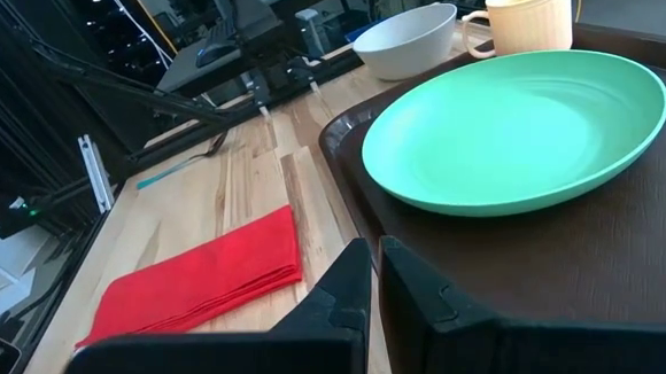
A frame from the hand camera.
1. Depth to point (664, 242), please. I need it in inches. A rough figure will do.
Roughly 9 inches.
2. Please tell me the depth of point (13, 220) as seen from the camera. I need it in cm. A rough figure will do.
Roughly 74 centimetres.
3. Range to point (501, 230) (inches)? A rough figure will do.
Roughly 11 inches.
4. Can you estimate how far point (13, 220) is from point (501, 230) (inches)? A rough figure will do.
Roughly 35 inches.
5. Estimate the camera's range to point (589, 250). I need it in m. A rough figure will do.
Roughly 0.25 metres.
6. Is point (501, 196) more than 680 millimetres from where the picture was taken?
No.
